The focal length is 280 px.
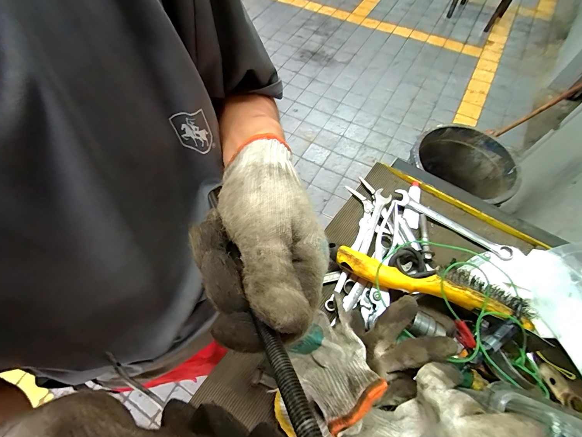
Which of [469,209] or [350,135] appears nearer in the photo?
[469,209]

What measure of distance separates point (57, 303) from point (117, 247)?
6.2cm

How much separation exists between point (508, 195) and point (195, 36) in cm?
131.9

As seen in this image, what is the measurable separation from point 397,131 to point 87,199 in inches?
81.32

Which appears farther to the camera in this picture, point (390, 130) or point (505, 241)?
point (390, 130)

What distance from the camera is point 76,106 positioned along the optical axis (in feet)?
0.53

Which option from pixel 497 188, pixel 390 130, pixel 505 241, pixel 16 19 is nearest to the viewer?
pixel 16 19

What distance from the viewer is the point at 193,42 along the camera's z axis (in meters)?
0.23

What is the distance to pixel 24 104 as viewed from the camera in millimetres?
142

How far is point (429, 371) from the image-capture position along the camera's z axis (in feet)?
0.90

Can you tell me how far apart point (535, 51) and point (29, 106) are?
286.3 cm

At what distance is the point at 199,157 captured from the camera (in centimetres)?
27.4

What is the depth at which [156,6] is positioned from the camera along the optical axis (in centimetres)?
17.8

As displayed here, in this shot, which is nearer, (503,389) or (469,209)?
(503,389)

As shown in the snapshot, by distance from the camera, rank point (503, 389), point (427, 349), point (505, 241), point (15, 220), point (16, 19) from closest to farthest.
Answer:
point (16, 19) < point (15, 220) < point (503, 389) < point (427, 349) < point (505, 241)

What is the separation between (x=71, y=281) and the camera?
224 mm

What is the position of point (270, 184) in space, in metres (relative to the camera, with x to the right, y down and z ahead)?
(-0.014, -0.022, 0.179)

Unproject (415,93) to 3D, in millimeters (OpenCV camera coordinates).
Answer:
(944, -953, 2117)

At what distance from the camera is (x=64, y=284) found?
0.22m

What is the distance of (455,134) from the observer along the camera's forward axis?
1.32 meters

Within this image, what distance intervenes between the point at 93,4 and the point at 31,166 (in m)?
0.10

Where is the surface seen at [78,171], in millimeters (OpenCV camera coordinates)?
(-141, -31, 179)

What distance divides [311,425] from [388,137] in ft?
6.39
